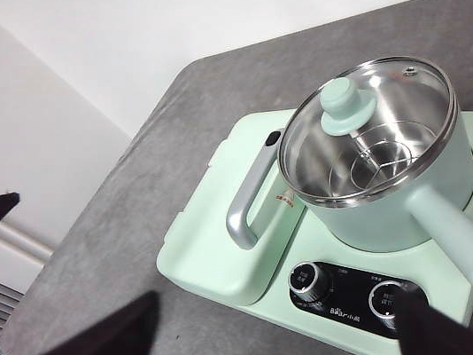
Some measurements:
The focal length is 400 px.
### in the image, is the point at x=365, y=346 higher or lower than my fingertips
lower

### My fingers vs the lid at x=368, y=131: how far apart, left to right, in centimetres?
7.9 cm right

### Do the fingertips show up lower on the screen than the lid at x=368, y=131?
yes

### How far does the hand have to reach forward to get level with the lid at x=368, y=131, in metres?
0.235 m

